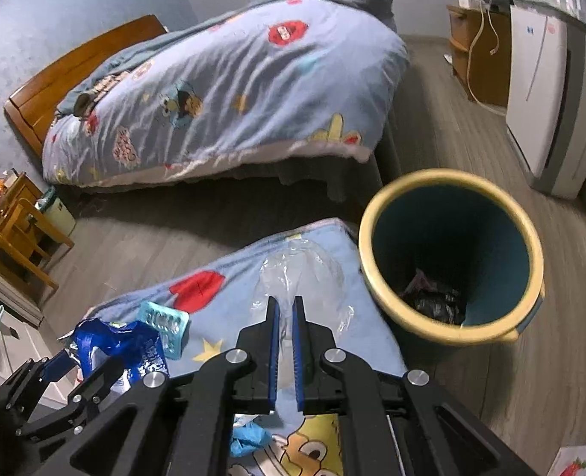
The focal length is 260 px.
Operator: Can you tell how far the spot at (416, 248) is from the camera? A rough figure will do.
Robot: 454 mm
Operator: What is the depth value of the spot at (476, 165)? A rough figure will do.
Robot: 699 mm
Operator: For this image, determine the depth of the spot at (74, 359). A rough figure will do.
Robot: 140 mm
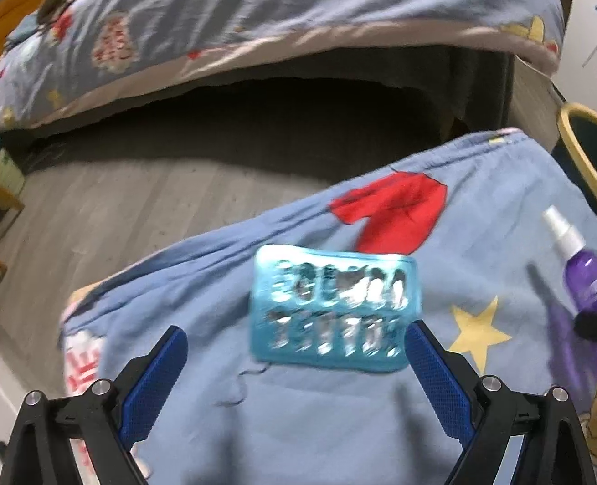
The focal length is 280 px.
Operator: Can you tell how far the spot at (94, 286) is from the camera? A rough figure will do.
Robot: 180 mm
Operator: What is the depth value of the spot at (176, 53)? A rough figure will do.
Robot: 407 mm
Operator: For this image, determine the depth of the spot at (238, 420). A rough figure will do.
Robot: 141 mm
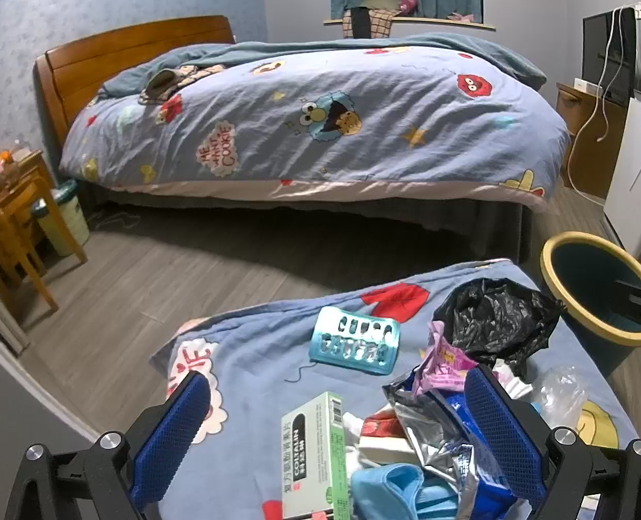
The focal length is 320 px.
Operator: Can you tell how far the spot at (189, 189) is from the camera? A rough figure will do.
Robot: 922 mm
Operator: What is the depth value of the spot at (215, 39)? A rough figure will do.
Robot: 2136 mm
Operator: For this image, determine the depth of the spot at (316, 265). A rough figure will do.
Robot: 860 mm
